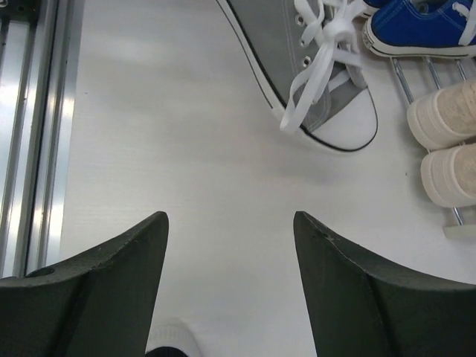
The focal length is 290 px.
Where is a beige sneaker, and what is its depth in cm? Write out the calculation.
Pixel: (442, 117)
Edge pixels: (438, 90), (456, 143)
Apparent size = sqrt((456 - 438)^2 + (143 - 90)^2) = 56 px
Actual size ≈ 7.3 cm
Distance from the camera = focal length * actual size / apparent size = 290 * 7.3 / 56 = 37.8 cm
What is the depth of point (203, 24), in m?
0.41
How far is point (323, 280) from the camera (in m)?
0.10
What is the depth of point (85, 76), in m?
0.36
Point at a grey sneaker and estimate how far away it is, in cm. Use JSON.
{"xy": [300, 46], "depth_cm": 23.9}
